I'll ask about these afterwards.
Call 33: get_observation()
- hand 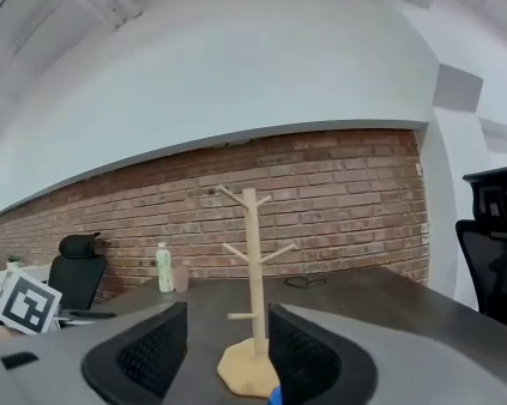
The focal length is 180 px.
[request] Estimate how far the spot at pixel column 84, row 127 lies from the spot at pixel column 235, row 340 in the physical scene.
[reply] Around 1479 mm.
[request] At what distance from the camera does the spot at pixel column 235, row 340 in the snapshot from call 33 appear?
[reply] Around 358 mm.
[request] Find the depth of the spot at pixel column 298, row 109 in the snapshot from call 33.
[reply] Around 759 mm.
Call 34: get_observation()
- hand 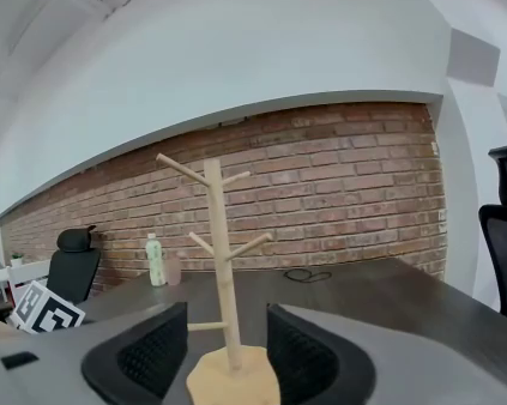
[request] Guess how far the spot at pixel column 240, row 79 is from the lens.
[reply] Around 666 mm.
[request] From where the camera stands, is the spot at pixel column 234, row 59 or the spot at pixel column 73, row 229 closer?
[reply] The spot at pixel column 234, row 59.
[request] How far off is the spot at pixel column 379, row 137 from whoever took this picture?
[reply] Around 724 mm.
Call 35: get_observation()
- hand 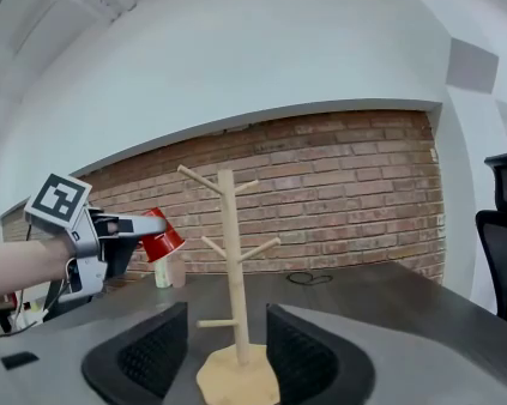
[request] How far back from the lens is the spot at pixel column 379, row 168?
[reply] Around 746 mm.
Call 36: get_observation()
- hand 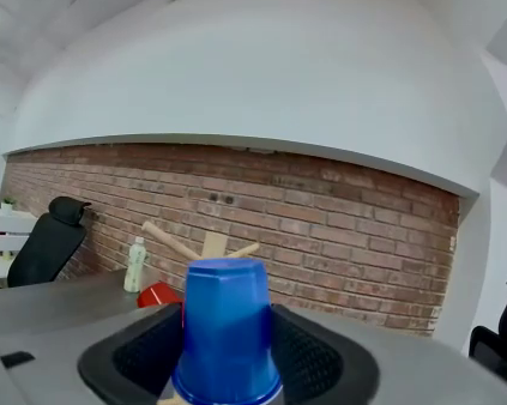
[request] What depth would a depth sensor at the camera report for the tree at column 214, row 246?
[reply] Around 161 mm.
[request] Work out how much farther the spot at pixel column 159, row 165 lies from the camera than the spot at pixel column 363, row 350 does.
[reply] Around 791 mm.
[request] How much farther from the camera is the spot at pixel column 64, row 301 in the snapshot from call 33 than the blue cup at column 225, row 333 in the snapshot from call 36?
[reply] 492 mm.
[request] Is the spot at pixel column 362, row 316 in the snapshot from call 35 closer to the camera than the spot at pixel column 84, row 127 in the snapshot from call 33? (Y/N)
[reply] Y.
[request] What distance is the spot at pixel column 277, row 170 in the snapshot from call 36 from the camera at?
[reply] Around 759 mm.
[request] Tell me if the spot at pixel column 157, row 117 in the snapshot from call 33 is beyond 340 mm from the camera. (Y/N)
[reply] Y.
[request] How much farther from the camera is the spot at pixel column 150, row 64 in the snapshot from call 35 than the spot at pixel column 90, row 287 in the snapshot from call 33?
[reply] 133 mm.
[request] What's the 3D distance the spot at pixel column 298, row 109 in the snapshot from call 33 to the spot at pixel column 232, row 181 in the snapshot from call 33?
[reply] Around 451 mm.
